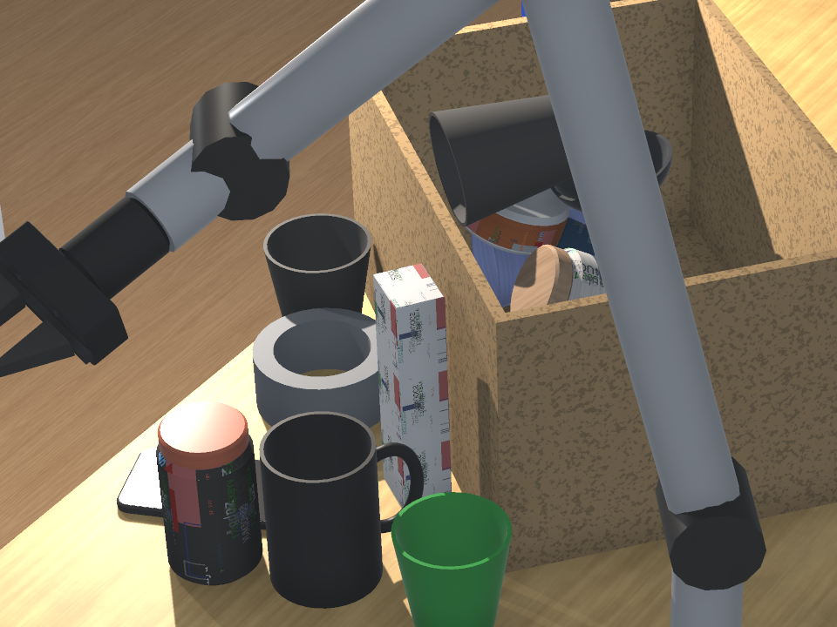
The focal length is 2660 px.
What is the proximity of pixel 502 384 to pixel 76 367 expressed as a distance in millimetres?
1863

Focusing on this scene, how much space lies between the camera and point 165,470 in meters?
1.855

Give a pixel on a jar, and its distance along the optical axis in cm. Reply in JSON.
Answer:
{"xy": [208, 493], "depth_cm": 185.1}

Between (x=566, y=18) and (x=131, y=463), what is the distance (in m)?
0.738

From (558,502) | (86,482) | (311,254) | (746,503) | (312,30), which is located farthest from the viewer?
(312,30)

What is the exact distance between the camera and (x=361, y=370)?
2034 millimetres

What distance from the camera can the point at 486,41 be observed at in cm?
212.1

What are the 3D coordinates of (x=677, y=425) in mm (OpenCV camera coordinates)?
(153, 66, 1567)

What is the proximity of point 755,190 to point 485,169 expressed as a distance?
243 mm

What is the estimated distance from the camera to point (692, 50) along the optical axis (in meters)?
2.181

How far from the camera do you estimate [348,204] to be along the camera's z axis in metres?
3.916

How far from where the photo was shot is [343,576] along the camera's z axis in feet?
6.130

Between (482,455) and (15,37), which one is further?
(15,37)

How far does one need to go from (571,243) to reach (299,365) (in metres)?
0.236

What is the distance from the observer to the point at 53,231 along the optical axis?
3882 mm

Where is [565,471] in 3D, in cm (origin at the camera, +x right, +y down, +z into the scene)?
(10.3, 11.1, 187.0)

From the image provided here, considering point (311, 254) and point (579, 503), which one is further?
point (311, 254)

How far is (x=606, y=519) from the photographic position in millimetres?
1906
